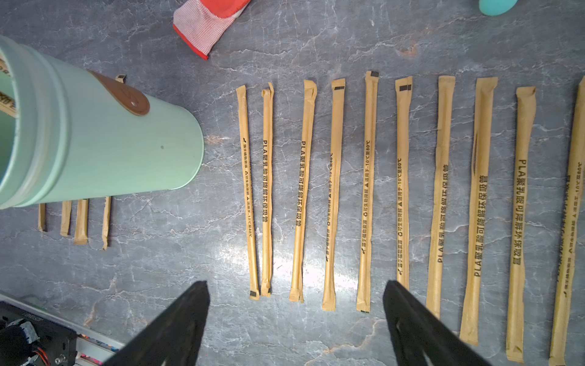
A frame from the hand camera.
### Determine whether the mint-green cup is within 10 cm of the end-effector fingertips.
No.

